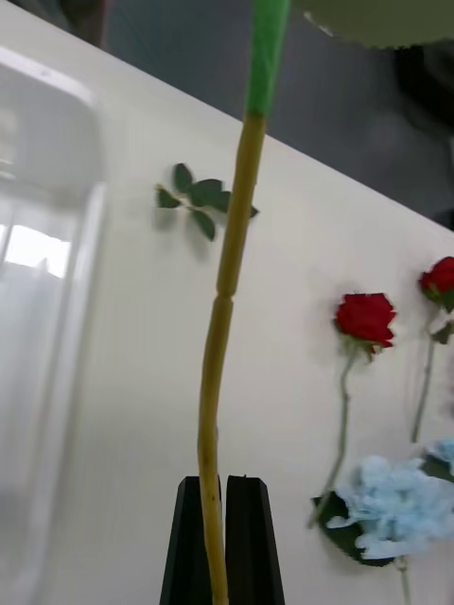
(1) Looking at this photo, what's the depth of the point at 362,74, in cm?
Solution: 226.0 centimeters
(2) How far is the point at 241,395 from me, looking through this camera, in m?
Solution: 0.417 meters
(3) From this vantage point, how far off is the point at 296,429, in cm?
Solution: 44.3 centimeters
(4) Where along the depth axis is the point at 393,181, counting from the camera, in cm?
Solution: 212.4 centimeters
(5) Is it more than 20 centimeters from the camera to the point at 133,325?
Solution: Yes
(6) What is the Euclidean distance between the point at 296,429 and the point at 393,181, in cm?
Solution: 208.2 centimeters
